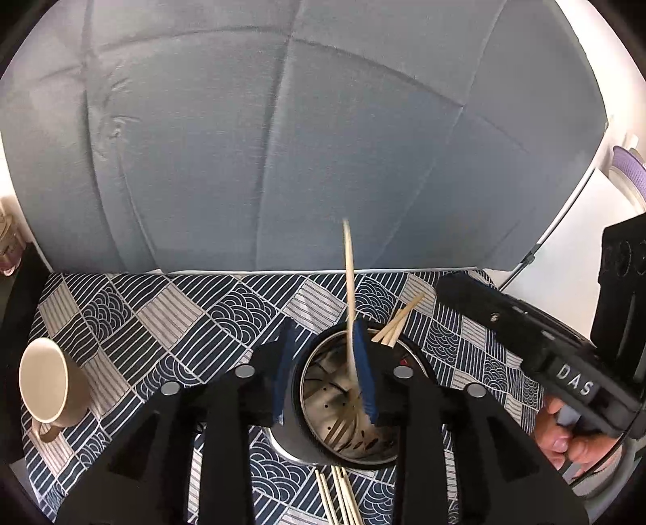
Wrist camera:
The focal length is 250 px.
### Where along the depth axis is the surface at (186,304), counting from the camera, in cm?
about 29.7 cm

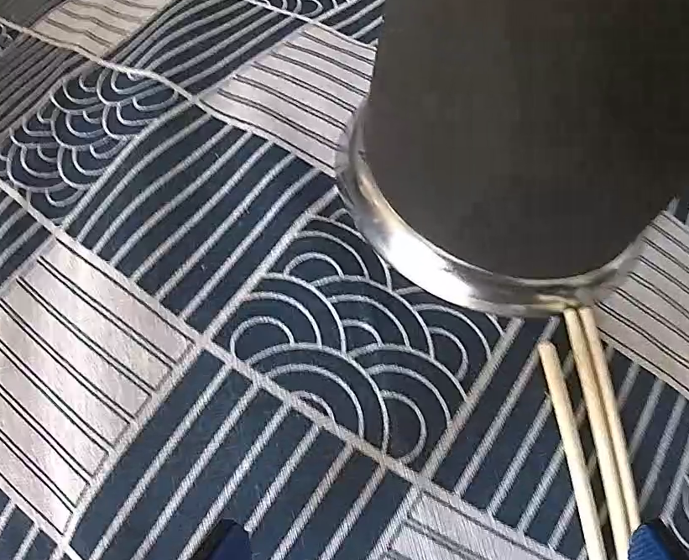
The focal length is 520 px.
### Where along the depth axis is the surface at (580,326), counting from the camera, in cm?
about 16.2 cm

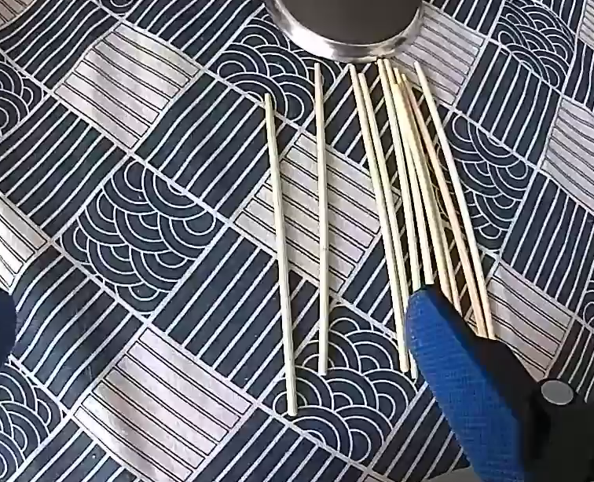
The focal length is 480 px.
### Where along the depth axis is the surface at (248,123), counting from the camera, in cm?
about 26.3 cm

